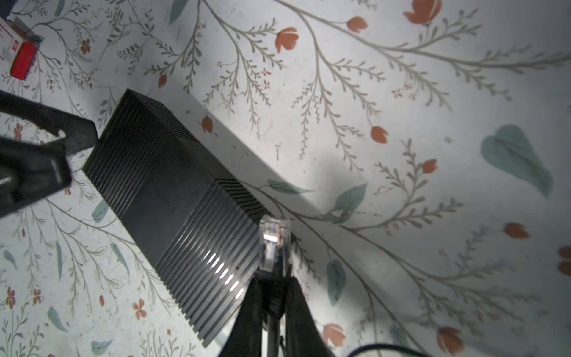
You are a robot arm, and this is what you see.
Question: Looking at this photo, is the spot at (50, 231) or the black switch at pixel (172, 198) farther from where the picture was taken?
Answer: My answer is the spot at (50, 231).

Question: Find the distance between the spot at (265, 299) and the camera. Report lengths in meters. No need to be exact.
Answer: About 0.08 m.

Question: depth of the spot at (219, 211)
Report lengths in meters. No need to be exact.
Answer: 0.11 m.

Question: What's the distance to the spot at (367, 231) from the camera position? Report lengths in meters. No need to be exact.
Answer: Roughly 0.11 m.

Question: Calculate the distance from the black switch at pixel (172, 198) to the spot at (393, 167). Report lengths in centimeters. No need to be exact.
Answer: The distance is about 12 cm.

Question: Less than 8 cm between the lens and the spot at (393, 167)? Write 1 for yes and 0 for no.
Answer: 0

